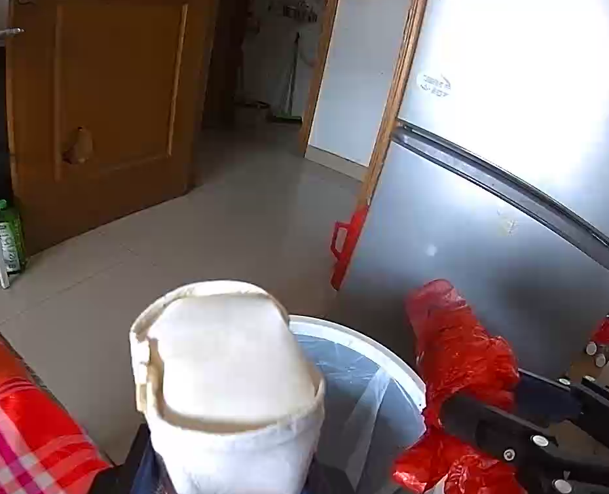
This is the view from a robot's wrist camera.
I'd like to know which is nearer the camera: pixel <104, 152> or pixel <520, 470>. Answer in a sentence. Pixel <520, 470> is closest.
What's the depth of pixel <310, 237> in this frame? A rough figure will do. Tell me briefly. Estimated at 166 cm.
camera-to-pixel <250, 117> minus camera-to-pixel <429, 479>? A rough figure will do. Answer in a sentence. Pixel <250, 117> sits 297 cm further back.
Which has the lower depth value, pixel <222, 22> or pixel <399, 125>? Answer in a sentence. It looks like pixel <399, 125> is nearer.
